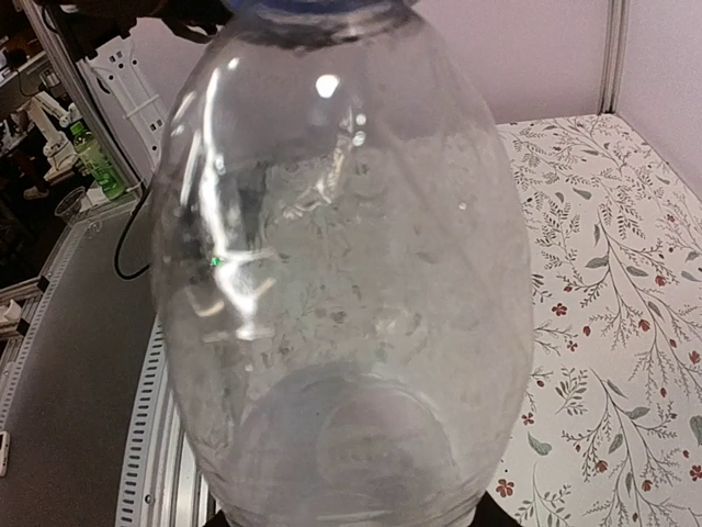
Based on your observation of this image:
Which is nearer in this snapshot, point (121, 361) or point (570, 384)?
point (570, 384)

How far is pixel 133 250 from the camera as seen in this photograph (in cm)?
60.4

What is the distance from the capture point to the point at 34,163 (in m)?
2.324

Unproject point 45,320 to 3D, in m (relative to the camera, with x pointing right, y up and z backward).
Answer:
(-0.588, -0.111, -0.545)

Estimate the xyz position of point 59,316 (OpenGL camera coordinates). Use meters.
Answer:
(-0.541, -0.101, -0.541)

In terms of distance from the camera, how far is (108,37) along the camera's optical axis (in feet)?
1.051

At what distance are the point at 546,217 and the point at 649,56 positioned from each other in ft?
1.314

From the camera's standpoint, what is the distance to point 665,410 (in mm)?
258

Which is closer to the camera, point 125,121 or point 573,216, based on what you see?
point 573,216

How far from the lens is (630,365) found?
30.0cm

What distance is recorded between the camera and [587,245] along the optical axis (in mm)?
407

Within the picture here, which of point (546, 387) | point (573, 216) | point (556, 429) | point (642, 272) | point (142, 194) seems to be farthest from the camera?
point (142, 194)

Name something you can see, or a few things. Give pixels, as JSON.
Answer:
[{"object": "labelled bottle", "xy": [341, 276]}]

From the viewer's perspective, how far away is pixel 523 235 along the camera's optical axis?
44.5 cm

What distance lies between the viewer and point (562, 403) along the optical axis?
0.300m

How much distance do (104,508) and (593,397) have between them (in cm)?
54.7

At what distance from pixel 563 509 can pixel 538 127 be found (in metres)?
0.596

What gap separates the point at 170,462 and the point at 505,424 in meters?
0.350
